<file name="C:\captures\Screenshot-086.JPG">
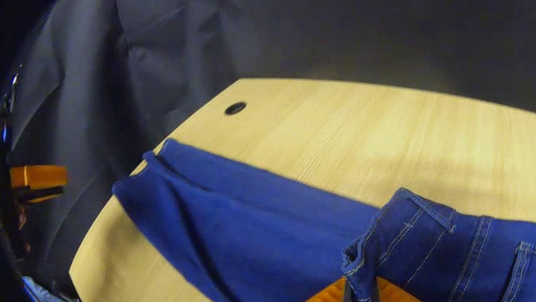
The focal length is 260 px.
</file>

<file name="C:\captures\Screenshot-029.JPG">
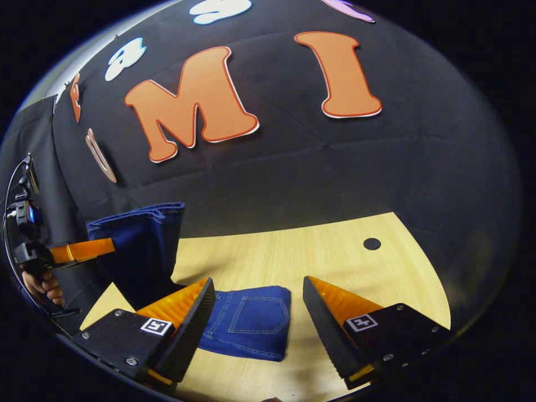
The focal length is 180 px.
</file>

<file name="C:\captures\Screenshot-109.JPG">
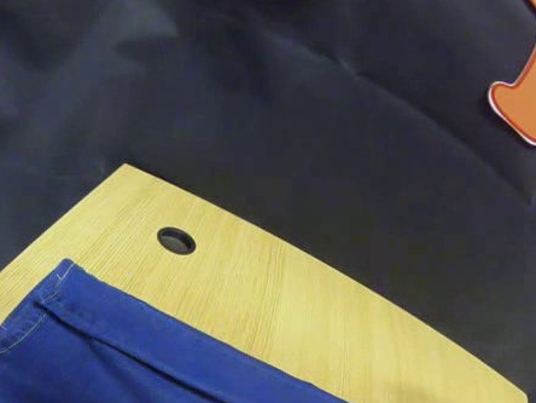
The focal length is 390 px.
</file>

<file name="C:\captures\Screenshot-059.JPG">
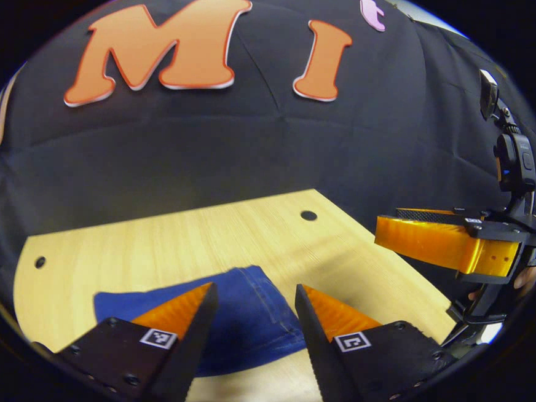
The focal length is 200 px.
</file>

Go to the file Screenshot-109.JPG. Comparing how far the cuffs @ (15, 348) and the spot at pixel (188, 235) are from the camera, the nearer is the cuffs @ (15, 348).
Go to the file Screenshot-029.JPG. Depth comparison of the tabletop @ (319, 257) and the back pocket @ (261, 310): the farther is the tabletop.
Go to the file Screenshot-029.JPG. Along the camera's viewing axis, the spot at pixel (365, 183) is 484mm out.
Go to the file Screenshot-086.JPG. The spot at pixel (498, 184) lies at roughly 190mm from the camera.
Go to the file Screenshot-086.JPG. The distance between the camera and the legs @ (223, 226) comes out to 286mm.
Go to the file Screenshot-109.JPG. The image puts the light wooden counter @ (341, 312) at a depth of 594mm.
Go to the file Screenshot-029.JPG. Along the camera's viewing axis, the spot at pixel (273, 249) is 542mm out.
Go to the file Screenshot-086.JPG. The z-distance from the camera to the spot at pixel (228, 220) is 291mm.
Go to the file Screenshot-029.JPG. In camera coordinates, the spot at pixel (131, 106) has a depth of 361mm.
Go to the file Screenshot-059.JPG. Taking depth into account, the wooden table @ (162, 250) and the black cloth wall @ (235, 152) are 289mm apart.
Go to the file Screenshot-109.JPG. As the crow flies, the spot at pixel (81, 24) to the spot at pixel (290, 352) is 549mm.
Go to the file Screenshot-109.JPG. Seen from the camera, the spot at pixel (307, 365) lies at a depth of 467mm.
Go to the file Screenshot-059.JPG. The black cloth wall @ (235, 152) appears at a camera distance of 343mm.
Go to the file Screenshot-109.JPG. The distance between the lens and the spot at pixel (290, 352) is 470mm.
